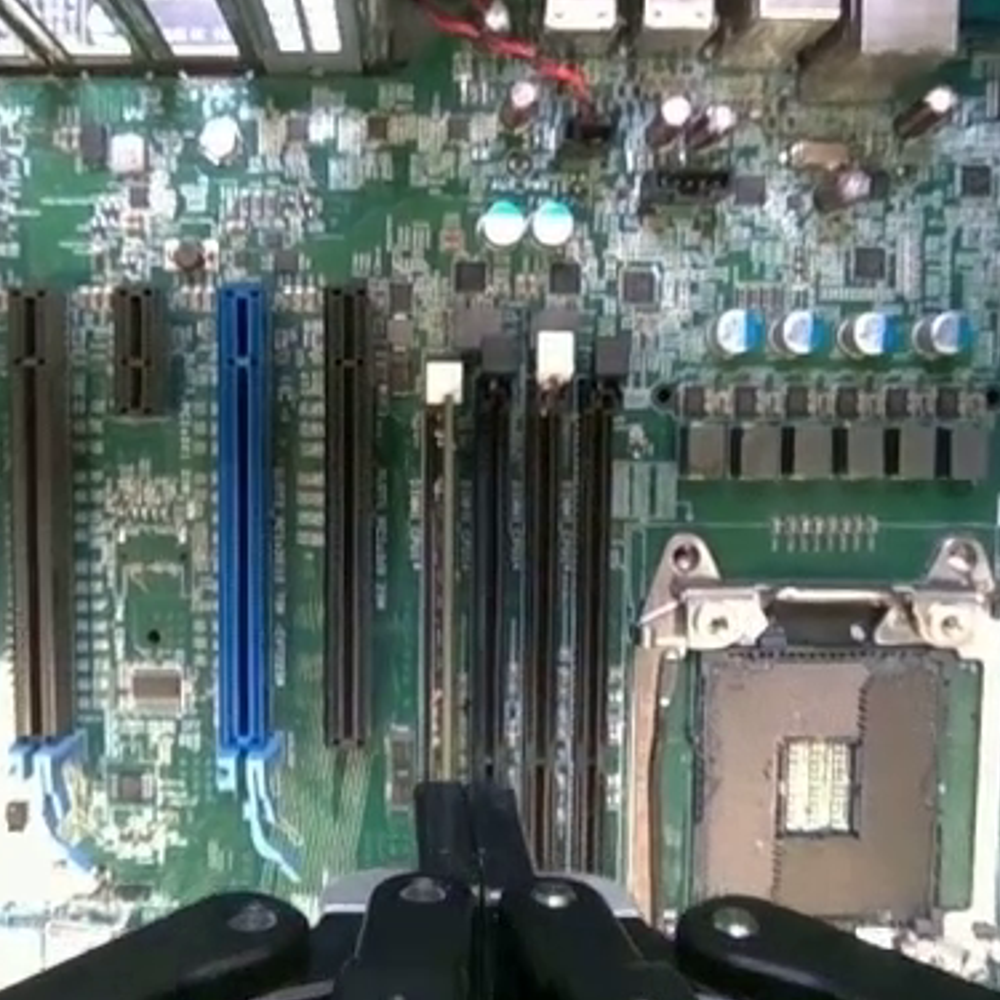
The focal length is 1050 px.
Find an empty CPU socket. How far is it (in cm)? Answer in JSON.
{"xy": [828, 761], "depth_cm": 21.1}
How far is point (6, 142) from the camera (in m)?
0.208
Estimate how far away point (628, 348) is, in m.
0.197
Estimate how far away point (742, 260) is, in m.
0.207
